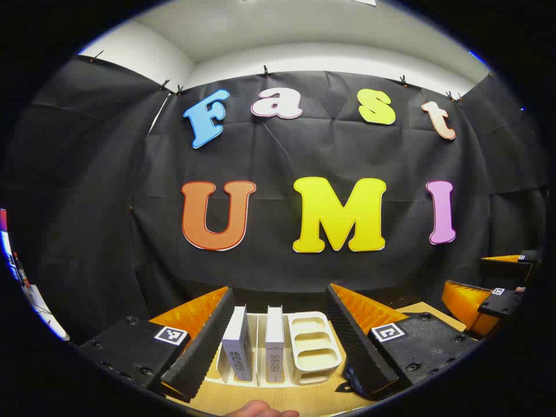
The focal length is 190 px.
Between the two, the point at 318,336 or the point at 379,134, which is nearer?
the point at 318,336

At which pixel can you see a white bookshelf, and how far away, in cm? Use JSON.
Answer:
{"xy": [314, 347], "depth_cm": 26.2}

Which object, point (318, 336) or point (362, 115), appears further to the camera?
point (362, 115)

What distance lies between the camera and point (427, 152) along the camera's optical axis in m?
0.524

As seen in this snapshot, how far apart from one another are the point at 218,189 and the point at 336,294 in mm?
556

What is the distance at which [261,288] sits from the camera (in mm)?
560

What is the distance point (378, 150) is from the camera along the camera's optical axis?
580mm

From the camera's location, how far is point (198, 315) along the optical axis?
0.092 m

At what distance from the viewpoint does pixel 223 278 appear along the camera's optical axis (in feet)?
1.867

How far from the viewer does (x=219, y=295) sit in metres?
0.128

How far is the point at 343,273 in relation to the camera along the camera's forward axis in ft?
1.761

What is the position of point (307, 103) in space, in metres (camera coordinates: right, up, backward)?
(0.119, 0.489, -0.629)

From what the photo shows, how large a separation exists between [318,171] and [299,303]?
0.510 metres

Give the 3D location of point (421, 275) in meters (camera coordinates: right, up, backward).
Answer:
(0.557, -0.297, -0.505)

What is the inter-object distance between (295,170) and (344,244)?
1.035ft

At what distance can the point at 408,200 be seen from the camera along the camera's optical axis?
0.537 meters

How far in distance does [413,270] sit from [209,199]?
0.806 m
